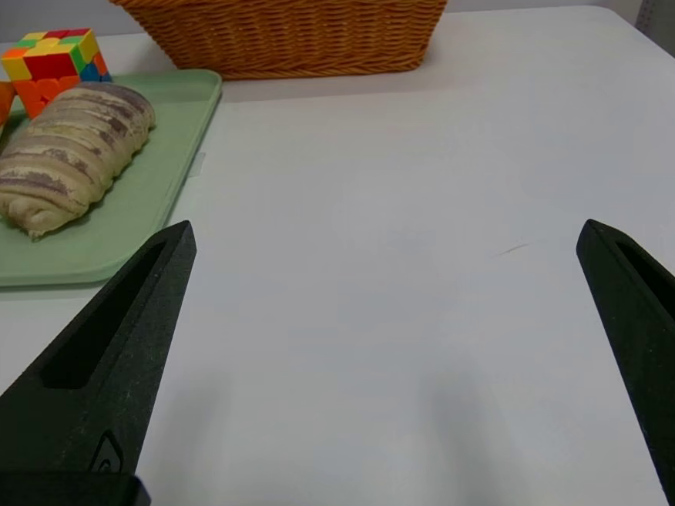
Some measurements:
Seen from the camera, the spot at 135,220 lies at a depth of 308 mm.
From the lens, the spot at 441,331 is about 230 mm away.
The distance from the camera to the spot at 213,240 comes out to 290 mm.
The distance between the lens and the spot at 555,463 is 181 mm.
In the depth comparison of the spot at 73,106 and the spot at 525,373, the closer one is the spot at 525,373.
